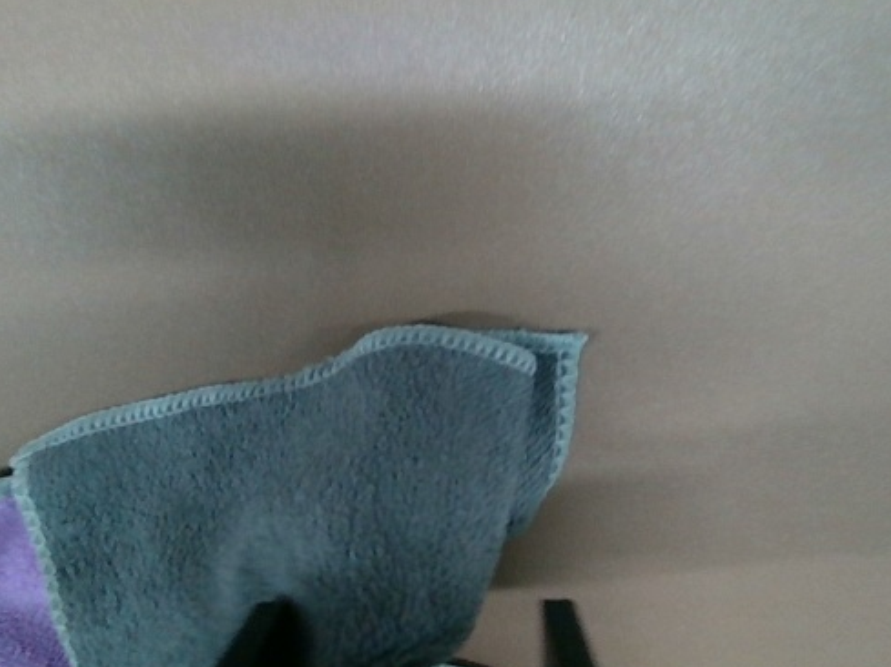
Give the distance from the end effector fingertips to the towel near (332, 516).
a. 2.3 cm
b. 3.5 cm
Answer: b.
